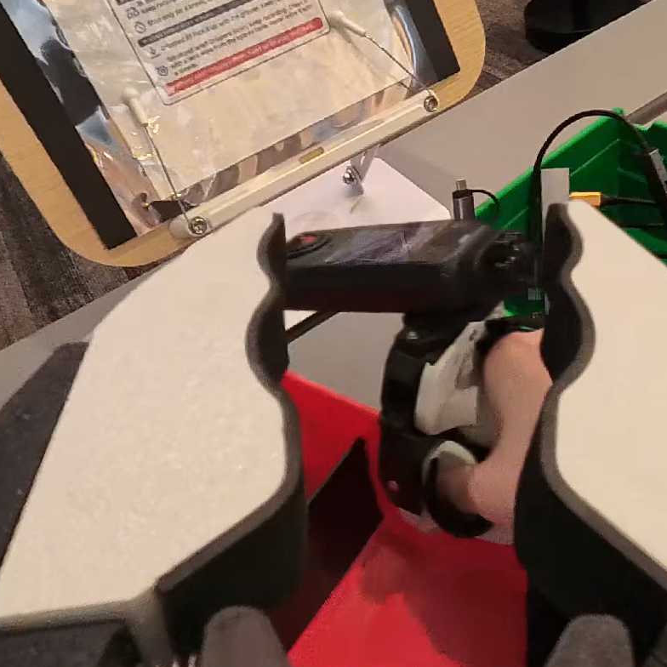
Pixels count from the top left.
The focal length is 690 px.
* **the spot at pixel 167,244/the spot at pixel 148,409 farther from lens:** the spot at pixel 167,244
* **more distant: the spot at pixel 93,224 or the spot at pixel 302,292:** the spot at pixel 93,224
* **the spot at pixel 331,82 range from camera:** 475 mm
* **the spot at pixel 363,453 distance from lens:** 388 mm
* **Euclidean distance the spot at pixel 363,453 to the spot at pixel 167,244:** 200 mm
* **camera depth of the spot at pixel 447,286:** 250 mm
